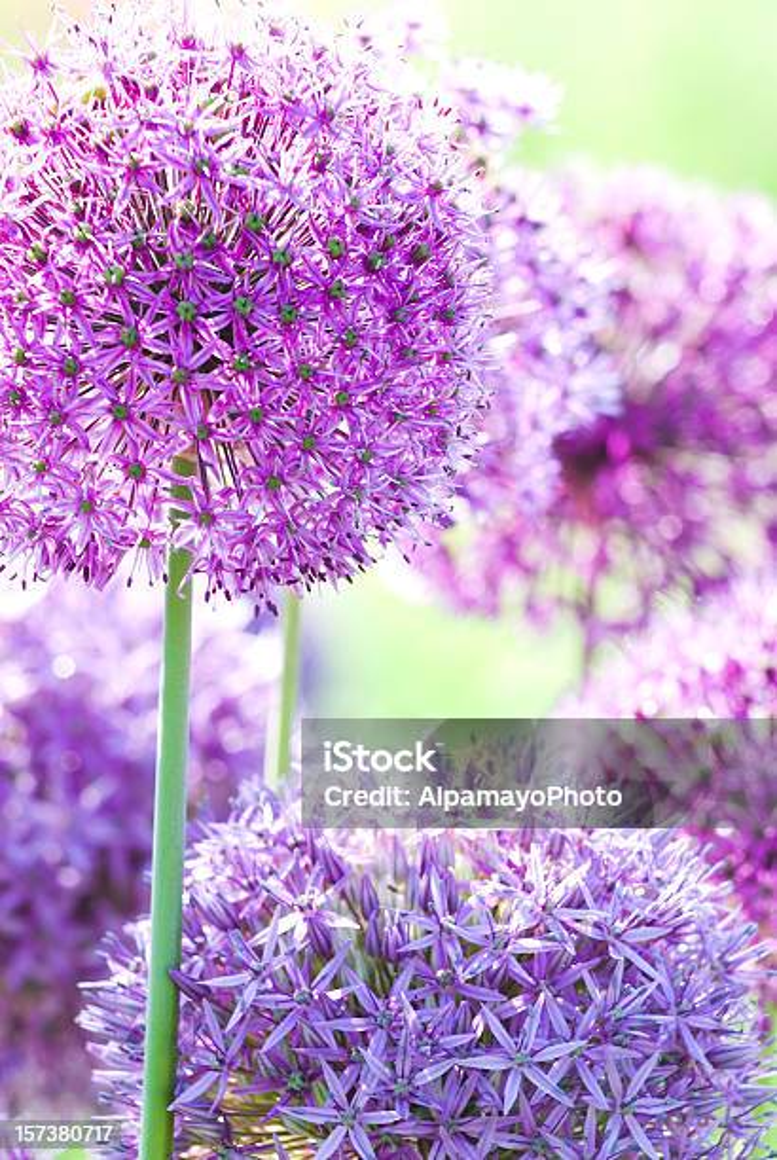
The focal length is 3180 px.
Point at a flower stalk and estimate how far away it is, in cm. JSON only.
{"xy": [169, 857], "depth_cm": 65.9}
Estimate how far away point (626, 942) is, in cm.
67.5
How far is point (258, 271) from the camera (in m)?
0.630
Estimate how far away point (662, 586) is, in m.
0.966
